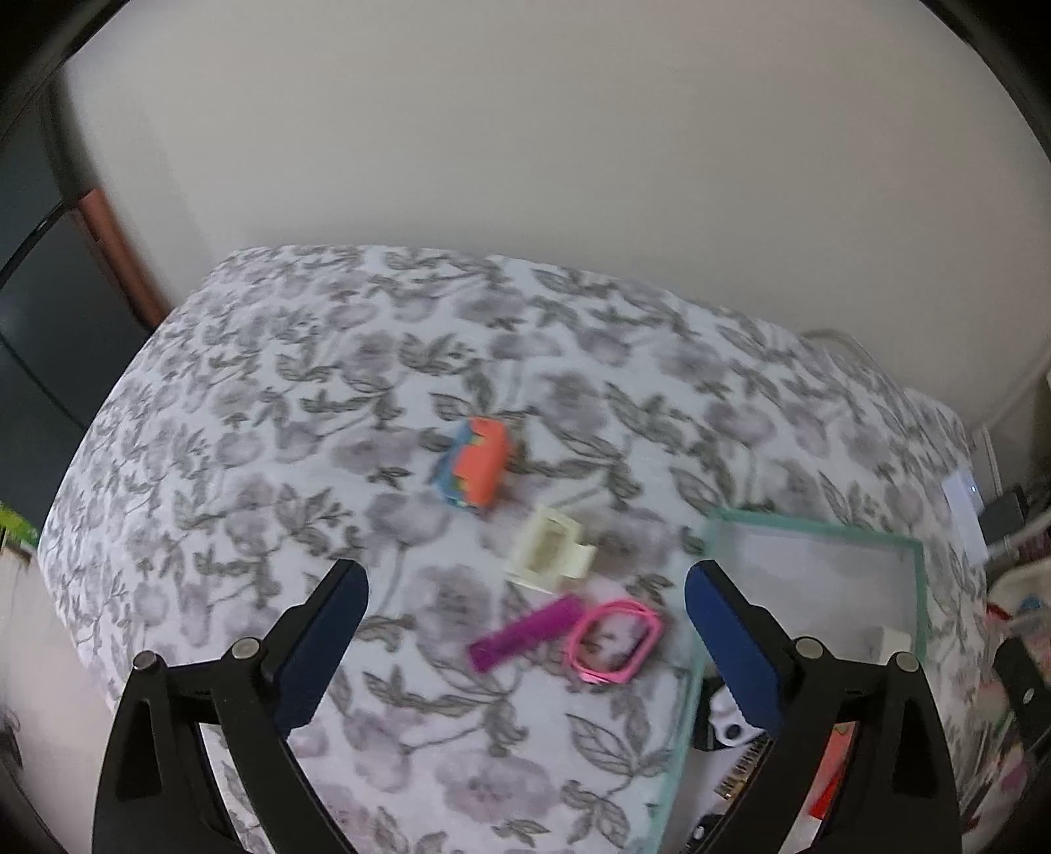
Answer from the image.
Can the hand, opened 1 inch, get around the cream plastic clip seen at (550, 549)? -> no
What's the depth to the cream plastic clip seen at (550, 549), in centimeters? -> 25.6 centimeters
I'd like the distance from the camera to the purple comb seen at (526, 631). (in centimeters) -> 24.2 centimeters
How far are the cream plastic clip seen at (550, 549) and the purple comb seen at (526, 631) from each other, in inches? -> 2.2 inches
